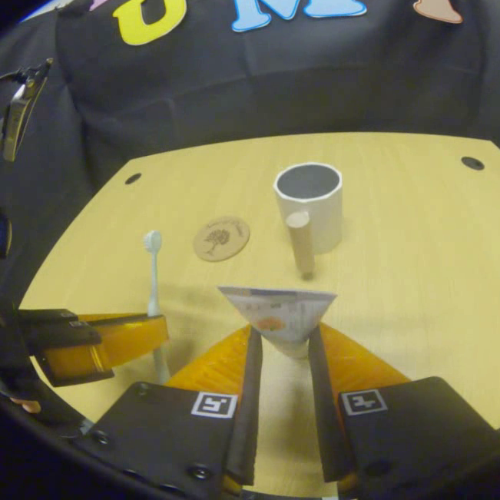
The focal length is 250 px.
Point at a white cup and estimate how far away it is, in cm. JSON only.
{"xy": [308, 186], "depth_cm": 31.8}
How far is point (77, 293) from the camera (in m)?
0.333
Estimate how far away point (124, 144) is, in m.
0.749
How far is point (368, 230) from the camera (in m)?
0.335
